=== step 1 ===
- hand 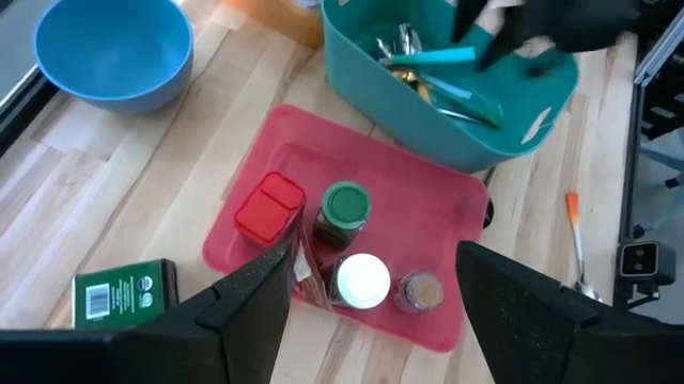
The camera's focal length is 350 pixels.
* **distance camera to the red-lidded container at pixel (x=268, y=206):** 0.32 m
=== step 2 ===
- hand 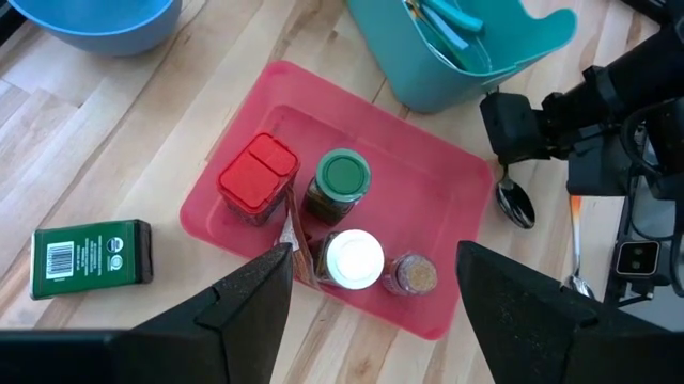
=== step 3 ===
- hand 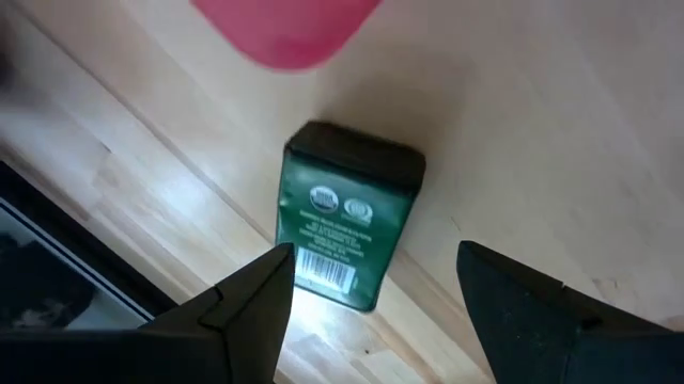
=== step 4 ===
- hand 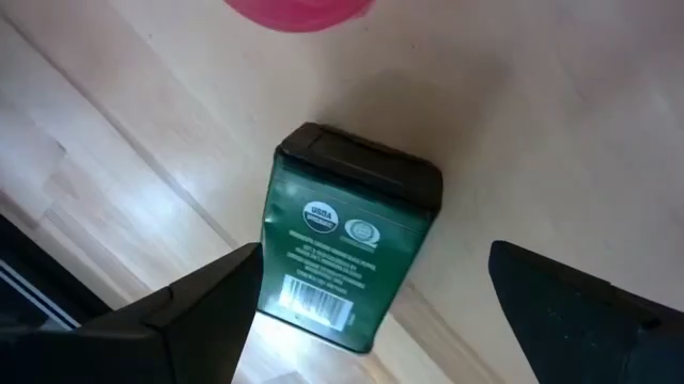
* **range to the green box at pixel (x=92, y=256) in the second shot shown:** 0.29 m
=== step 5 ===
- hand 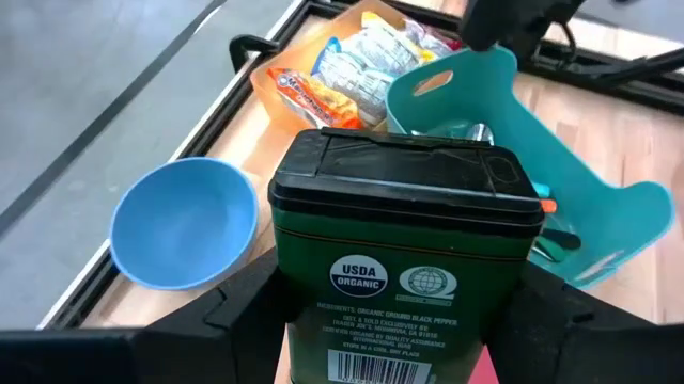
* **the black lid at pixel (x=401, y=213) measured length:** 0.05 m
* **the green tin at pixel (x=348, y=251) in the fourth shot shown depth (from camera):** 0.12 m
